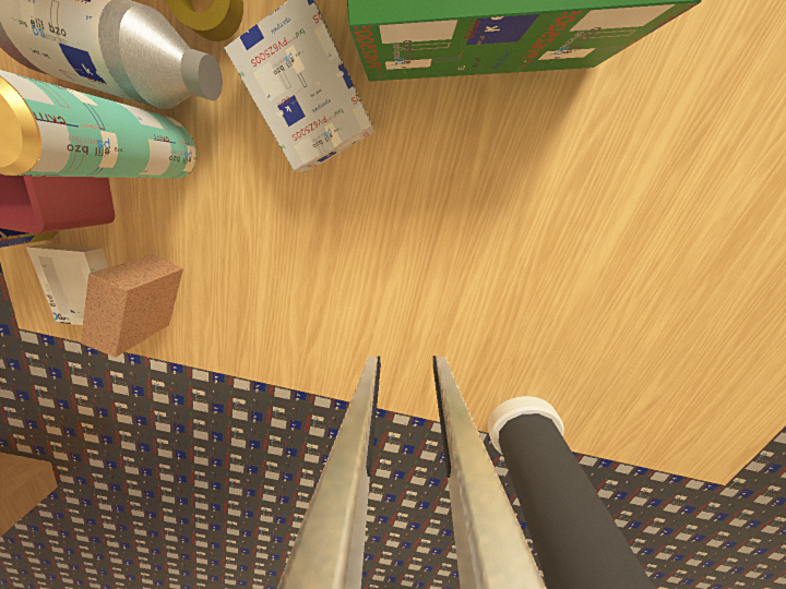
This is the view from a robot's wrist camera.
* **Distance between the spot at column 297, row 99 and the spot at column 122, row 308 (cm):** 24.0
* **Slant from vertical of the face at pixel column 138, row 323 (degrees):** 0
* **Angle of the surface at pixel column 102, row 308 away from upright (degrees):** 90
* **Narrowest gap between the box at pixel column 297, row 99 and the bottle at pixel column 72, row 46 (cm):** 1.1
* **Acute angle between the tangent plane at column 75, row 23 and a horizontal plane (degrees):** 6
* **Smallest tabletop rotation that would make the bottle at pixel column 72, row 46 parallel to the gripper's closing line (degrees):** 17
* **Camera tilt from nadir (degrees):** 22
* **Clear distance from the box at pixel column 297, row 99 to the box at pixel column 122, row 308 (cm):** 17.8
